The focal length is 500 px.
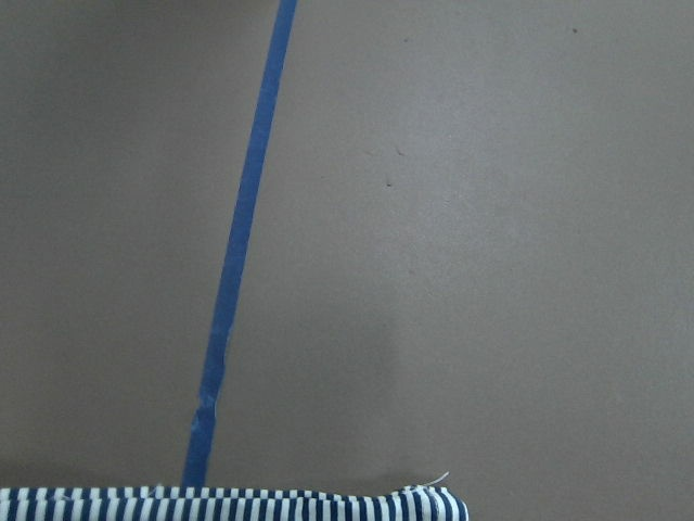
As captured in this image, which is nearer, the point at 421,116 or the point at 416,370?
the point at 416,370

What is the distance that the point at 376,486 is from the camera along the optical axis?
229 mm

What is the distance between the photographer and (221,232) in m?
0.256

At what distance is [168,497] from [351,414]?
0.087 meters

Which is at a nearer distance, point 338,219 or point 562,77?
point 338,219

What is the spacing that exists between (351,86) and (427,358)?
0.163m

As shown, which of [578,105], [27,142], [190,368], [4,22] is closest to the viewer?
[190,368]

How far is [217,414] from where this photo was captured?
22.8 centimetres

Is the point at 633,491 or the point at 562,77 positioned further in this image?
the point at 562,77

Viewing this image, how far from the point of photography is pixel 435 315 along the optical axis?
0.259m

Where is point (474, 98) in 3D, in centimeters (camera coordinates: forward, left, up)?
(30.7, -7.7, 9.8)

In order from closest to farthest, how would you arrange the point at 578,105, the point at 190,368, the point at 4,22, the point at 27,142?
the point at 190,368 → the point at 27,142 → the point at 4,22 → the point at 578,105

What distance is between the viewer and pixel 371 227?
0.885 feet

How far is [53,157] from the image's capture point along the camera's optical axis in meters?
0.255

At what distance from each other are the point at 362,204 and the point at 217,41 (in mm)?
129

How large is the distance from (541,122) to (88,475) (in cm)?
30.5

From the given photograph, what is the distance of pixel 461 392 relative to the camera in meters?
0.249

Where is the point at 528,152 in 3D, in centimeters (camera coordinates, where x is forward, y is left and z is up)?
(30.0, -10.8, 6.4)

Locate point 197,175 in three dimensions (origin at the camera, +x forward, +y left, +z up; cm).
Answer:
(26.4, 7.9, 4.4)

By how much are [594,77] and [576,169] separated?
0.073 m

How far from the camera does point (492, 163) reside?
29.4cm

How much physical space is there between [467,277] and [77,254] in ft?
0.646

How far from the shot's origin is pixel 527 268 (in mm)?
276
